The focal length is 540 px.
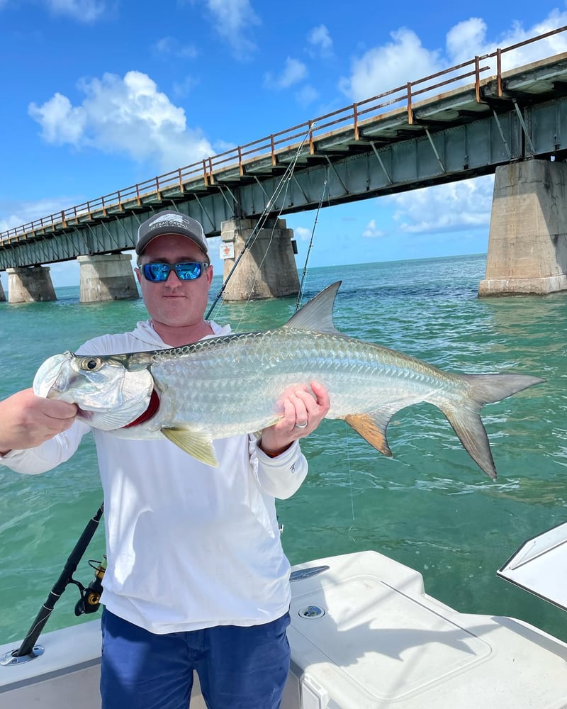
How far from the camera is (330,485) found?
7387 mm

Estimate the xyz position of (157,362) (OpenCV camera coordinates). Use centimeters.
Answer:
(-57, 4, 246)

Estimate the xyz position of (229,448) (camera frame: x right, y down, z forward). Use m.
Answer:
(-0.26, 0.45, 2.59)

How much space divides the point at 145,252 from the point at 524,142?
80.5 feet

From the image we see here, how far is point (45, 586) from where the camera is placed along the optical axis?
5.57m

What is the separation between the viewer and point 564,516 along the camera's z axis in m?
5.90

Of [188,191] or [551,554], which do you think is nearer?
[551,554]

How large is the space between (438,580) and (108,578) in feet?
12.0

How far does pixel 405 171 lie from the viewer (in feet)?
90.2

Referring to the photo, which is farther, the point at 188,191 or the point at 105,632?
the point at 188,191

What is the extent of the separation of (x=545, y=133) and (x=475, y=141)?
3103 millimetres

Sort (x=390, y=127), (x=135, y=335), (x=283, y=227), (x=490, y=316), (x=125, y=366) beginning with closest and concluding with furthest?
(x=125, y=366)
(x=135, y=335)
(x=490, y=316)
(x=390, y=127)
(x=283, y=227)

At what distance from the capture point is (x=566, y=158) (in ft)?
83.2

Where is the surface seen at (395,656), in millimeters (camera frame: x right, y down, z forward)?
(604, 1631, 2930)

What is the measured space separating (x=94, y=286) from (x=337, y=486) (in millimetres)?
51056

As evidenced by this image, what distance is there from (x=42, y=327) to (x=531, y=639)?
3645 centimetres

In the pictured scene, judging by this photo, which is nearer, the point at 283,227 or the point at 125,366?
the point at 125,366

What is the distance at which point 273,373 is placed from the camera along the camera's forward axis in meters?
2.62

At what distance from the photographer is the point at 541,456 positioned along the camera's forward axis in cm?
755

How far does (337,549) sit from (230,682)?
12.0 feet

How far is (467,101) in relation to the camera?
22.1m

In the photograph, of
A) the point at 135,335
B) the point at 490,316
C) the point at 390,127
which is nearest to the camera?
the point at 135,335

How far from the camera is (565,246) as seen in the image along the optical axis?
24.1 metres
